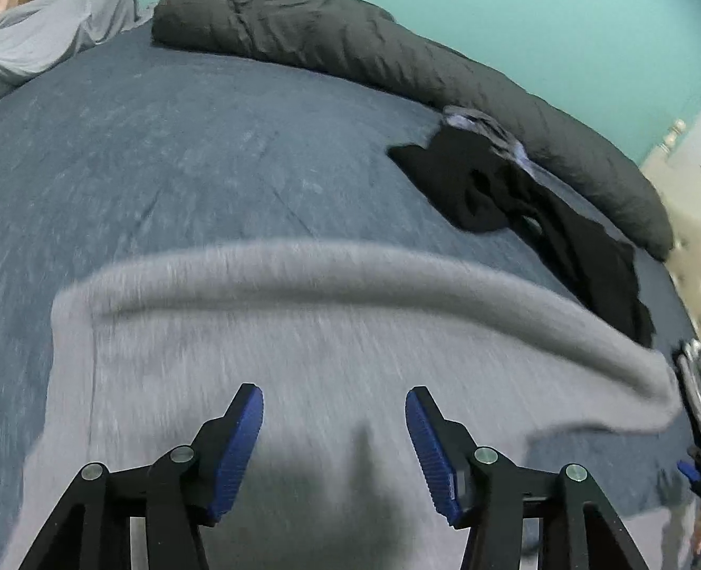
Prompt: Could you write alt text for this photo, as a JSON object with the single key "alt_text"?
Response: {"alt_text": "Two black gripper fingers with blue pads over a light grey fabric item, with a crumpled black garment and a rolled dark grey duvet behind it"}

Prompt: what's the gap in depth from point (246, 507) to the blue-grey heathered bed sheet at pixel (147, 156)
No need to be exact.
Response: 14 centimeters

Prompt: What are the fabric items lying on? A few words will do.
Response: A bed with a blue-grey sheet

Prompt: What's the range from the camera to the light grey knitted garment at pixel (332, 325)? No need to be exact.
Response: 21 centimeters

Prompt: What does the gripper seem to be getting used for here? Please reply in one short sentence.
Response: It seems to be handling or folding a light grey piece of clothing or fabric.

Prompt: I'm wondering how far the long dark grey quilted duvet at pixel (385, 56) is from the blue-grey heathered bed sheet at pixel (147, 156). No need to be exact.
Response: 51 centimeters

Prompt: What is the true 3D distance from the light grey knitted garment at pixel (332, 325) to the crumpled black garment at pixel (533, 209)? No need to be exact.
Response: 38 centimeters

